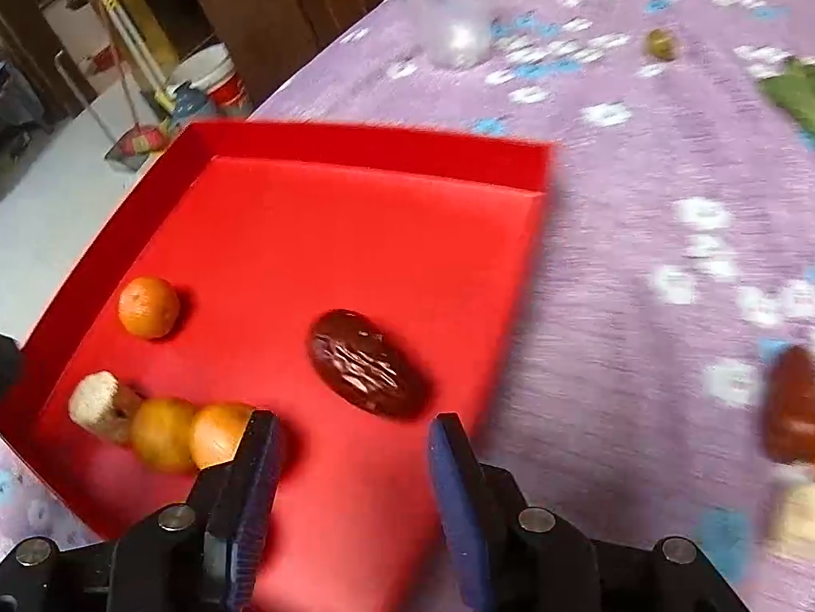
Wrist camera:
**If you had to point to where the tray @ (271, 224) isn't, would you point right or left of centre?**
right

**Would shoving the tray @ (271, 224) rightward bring it closer to the middle of the picture?**
yes

